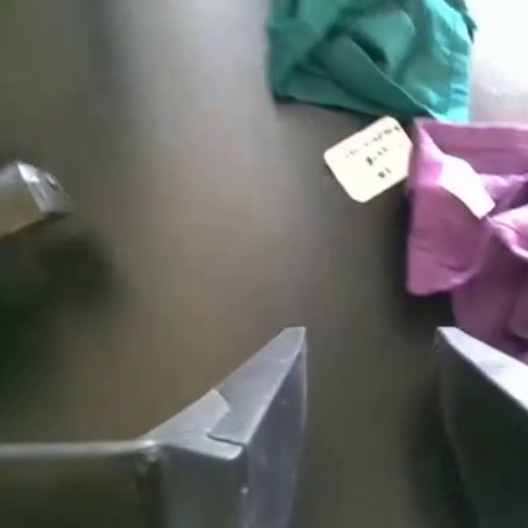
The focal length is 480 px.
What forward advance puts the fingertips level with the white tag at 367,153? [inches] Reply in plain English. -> The approach-axis offset between the TCP and the white tag at 367,153 is 7.2 in.
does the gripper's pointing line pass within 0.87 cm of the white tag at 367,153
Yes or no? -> no
